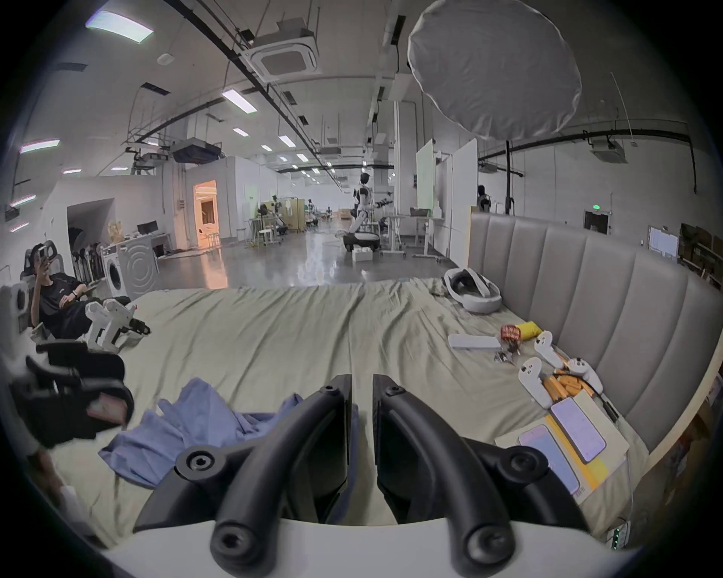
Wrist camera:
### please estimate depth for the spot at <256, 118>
The spot at <256, 118> sits about 4.62 m away.

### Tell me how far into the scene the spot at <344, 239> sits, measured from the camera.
Looks like 4.13 m.

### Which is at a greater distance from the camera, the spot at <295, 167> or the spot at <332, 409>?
The spot at <295, 167>, I'd say.

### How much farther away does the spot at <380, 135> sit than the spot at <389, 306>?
Around 4.98 m, I think.

